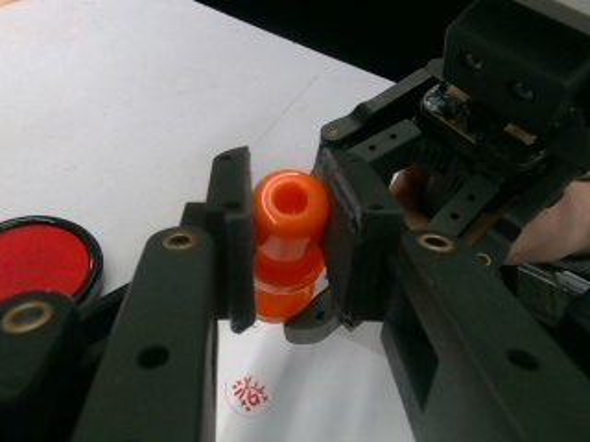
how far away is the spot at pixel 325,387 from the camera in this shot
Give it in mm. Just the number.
202
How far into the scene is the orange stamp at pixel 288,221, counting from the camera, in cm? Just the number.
9.7
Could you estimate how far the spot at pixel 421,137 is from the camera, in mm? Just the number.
165
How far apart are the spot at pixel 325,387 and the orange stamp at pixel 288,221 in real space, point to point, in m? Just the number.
0.135
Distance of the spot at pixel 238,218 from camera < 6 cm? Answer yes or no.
no
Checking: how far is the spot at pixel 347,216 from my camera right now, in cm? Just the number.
8.9
